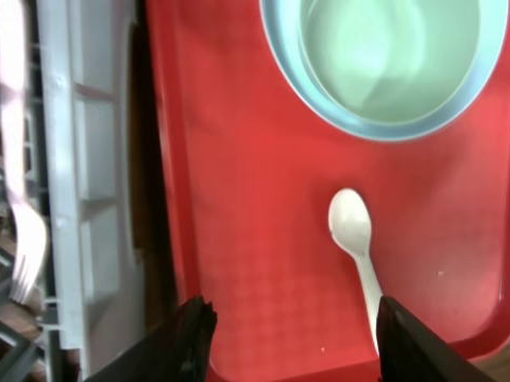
**For an arm entering from the right edge of the camera's view, which of the spoon @ (350, 215) or the white fork @ (26, 264) is first in line?**
The spoon

**Going left to right through the image, is the white fork @ (26, 264) the first of the spoon @ (350, 215) and the white fork @ (26, 264) you would count?**
Yes

**Turning the image 90 degrees clockwise, in which half would the light blue bowl @ (408, 125) land, bottom or top?**
Bottom

